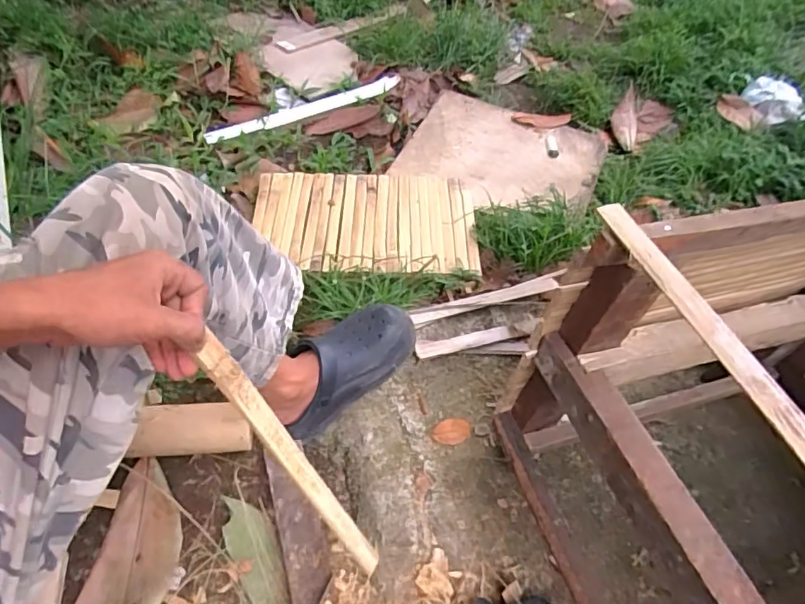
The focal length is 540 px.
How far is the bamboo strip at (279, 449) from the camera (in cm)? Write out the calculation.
Edges: (202, 345), (377, 565)
Physical size: about 26.0 cm
Apparent size = sqrt((377 - 202)^2 + (565 - 345)^2) = 281 px
Depth = focal length * physical size / apparent size = 540 * 26.0 / 281 = 50.0 cm
